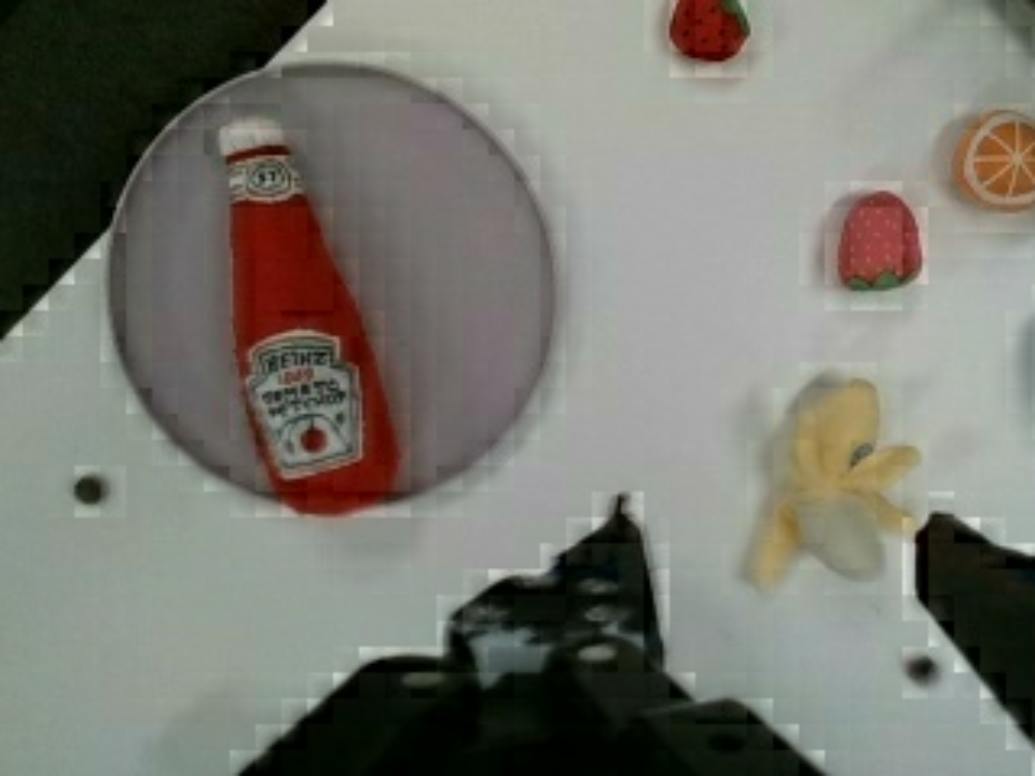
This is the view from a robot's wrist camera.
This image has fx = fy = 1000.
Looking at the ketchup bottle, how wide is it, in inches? Approximately 2.5 inches.
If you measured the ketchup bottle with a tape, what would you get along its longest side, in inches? close to 9.2 inches
